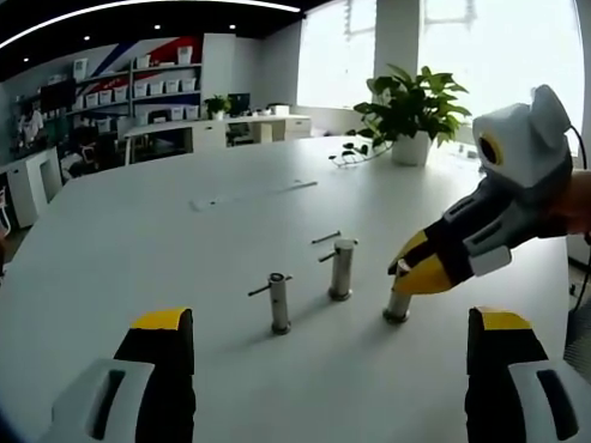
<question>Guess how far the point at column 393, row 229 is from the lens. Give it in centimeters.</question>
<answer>39.5 centimeters.</answer>
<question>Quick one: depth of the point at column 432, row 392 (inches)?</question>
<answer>Close to 5.7 inches.</answer>
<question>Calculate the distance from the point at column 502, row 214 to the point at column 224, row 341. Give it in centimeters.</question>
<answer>It comes to 25.4 centimeters.</answer>
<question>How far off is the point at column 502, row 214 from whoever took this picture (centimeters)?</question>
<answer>About 14.5 centimeters.</answer>
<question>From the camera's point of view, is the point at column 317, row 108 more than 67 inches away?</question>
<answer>yes</answer>
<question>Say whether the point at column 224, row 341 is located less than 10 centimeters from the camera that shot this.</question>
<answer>no</answer>
